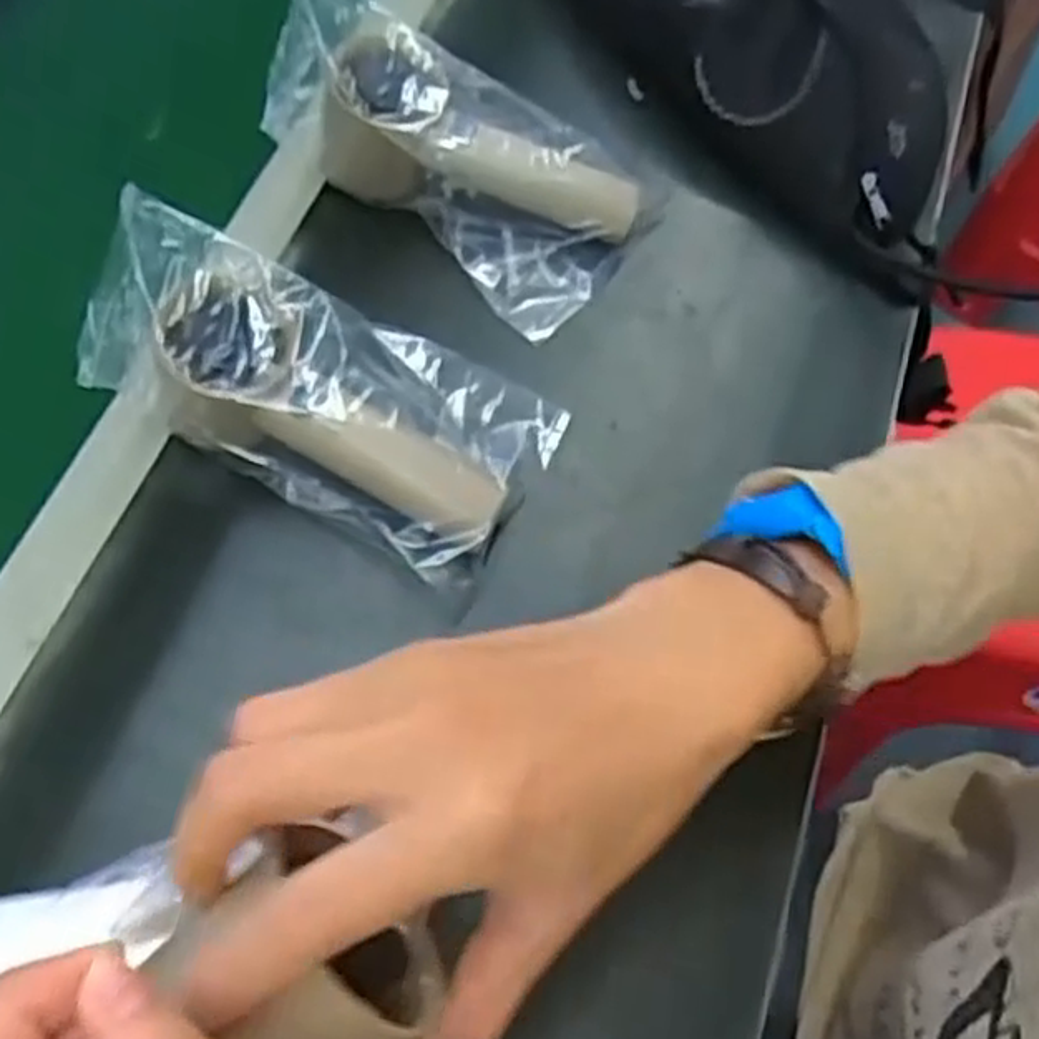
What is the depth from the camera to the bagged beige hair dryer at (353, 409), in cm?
46.4
